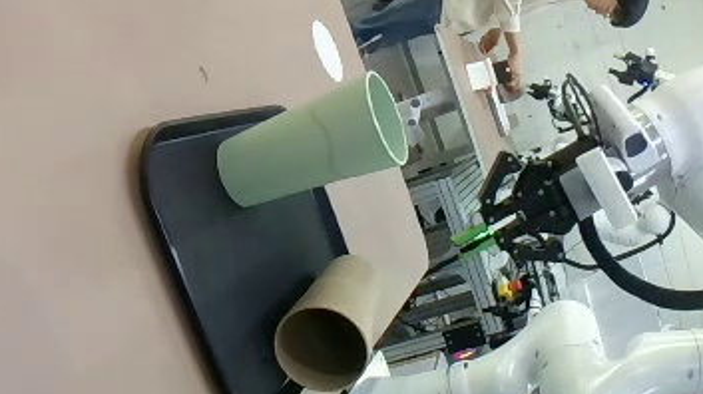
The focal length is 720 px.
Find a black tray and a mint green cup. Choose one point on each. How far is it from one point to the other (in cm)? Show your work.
Black tray: at (239, 263), depth ≈ 62.6 cm
Mint green cup: at (345, 134), depth ≈ 58.5 cm
Difference across the image ≈ 14.5 cm
Depth difference = 62.6 - 58.5 = 4.1 cm
Distance = √(difference across the image² + depth difference²) = √(14.5² + 4.1²) = 15.1 cm
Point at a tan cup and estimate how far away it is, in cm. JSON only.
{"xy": [323, 343], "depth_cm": 67.6}
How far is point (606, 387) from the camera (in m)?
1.02
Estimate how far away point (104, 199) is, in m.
0.47
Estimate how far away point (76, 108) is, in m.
0.46
